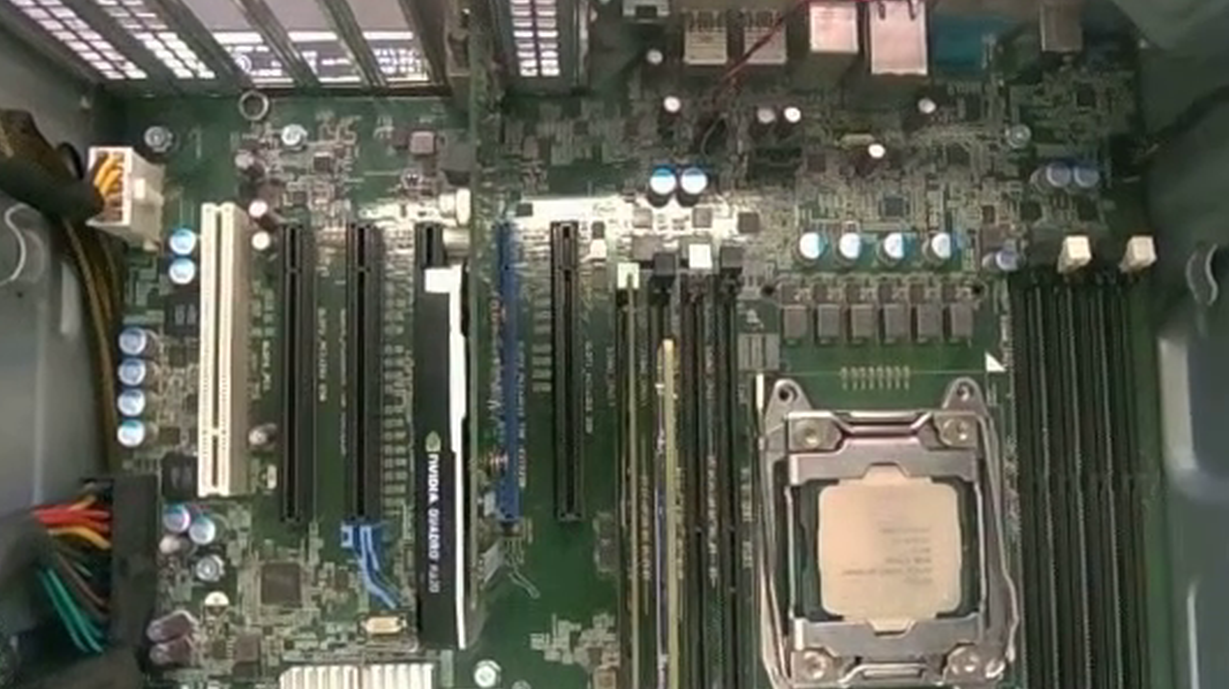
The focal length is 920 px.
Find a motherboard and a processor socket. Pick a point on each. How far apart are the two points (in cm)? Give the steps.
Motherboard: at (572, 630), depth ≈ 27.6 cm
Processor socket: at (881, 549), depth ≈ 27.3 cm
Gap across the image ≈ 9.6 cm
Depth gap = 27.6 − 27.3 = 0.3 cm
Distance = √(gap across the image² + depth gap²) = √(9.6² + 0.3²) = 9.6 cm
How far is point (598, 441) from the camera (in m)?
0.279
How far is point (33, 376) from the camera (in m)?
0.244
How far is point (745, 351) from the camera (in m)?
0.283
